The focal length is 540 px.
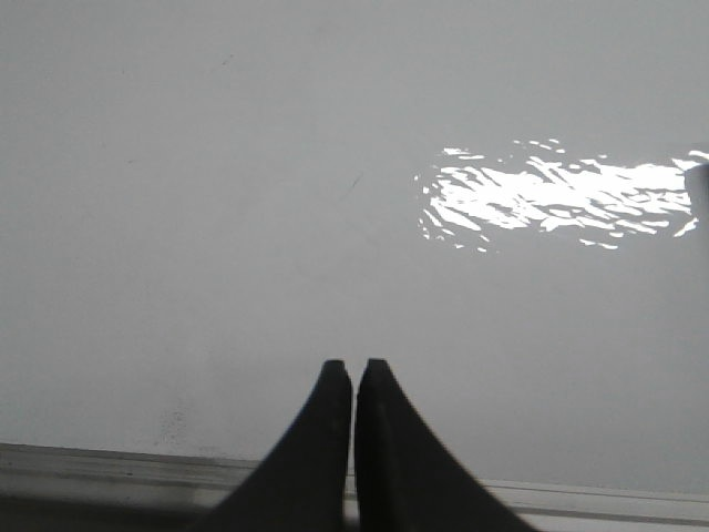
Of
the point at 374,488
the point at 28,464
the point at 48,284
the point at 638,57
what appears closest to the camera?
the point at 374,488

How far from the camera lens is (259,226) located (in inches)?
10.55

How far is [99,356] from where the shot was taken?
25.0 cm

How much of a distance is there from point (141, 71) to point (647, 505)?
1.046 feet

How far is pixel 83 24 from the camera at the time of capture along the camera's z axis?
0.326 meters

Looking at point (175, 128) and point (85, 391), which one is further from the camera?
point (175, 128)

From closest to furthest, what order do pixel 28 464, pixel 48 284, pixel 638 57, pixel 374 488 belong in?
pixel 374 488
pixel 28 464
pixel 48 284
pixel 638 57

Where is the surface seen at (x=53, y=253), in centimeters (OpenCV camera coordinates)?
(-14.8, 0.5, 27.2)

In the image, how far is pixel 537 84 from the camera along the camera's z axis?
285 mm

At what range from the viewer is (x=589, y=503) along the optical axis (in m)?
0.210

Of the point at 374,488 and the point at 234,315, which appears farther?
the point at 234,315

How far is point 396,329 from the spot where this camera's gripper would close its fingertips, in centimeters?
12.9

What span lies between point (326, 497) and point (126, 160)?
26.1cm

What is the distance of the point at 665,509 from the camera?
206 millimetres

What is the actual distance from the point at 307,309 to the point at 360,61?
0.465ft

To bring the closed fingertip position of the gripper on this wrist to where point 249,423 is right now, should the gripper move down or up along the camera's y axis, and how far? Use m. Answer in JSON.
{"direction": "down", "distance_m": 0.044}

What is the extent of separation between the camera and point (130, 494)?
0.737 feet

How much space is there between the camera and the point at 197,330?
0.251 metres

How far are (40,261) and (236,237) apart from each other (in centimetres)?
9.7

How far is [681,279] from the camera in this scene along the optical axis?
238 mm

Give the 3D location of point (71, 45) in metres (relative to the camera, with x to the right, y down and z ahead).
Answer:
(-0.165, -0.115, 0.321)

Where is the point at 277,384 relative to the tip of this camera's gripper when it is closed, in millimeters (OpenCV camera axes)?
(-34, 28, 123)

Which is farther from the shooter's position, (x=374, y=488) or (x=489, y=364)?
(x=489, y=364)

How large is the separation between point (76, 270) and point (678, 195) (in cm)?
28.7

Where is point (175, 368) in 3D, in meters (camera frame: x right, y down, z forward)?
(-0.080, 0.056, 0.245)

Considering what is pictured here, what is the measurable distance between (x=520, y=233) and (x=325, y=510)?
0.691ft

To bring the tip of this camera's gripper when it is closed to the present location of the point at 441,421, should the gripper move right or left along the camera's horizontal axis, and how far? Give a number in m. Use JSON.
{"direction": "right", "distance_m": 0.036}
